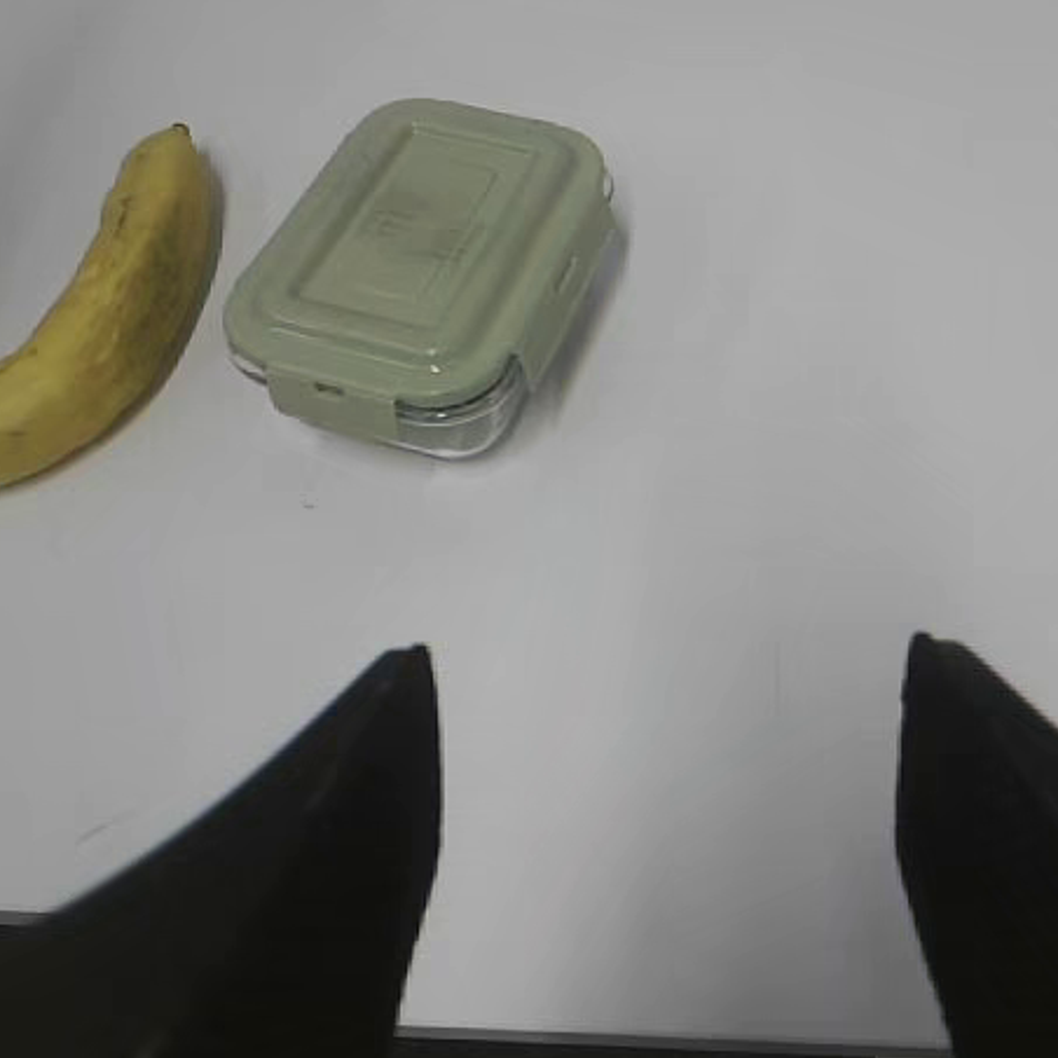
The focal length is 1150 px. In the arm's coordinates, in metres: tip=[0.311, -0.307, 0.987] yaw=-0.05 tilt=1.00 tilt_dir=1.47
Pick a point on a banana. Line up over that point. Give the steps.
Banana: at (87, 319)
Spot straight below the gripper: (591, 1040)
Error right in the picture ≈ -0.184 m
Error up in the picture ≈ 0.232 m
Picture right, in the arm's axes = (cos(yaw), sin(yaw)) = (cos(-0.05), sin(-0.05)) = (0.999, -0.050)
Picture up, in the arm's axes = (-sin(yaw), cos(yaw)) = (0.050, 0.999)
Move = error right × picture right + error up × picture up = -0.184 × (0.999, -0.050) + 0.232 × (0.050, 0.999) = (-0.172, 0.241) m
Goal = tip + move = (0.311, -0.307) + (-0.172, 0.241) = (0.139, -0.066) m
Distance to move = √((-0.172)² + 0.241²) = 0.296 m
Lined up before the move (within 0.02 m)? 0.296 ≥ 0.02, so no
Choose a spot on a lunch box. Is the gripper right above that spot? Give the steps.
Lunch box: at (424, 277)
Spot straight below the gripper: (591, 1040)
Error right in the picture ≈ -0.064 m
Error up in the picture ≈ 0.230 m
Picture right, in the arm's axes = (cos(yaw), sin(yaw)) = (cos(-0.05), sin(-0.05)) = (0.999, -0.050)
Picture up, in the arm's axes = (-sin(yaw), cos(yaw)) = (0.050, 0.999)
Move = error right × picture right + error up × picture up = -0.064 × (0.999, -0.050) + 0.230 × (0.050, 0.999) = (-0.052, 0.233) m
Goal = tip + move = (0.311, -0.307) + (-0.052, 0.233) = (0.259, -0.074) m
Distance to move = √((-0.052)² + 0.233²) = 0.239 m
Lined up (within 0.02 m)? 0.239 ≥ 0.02, so no
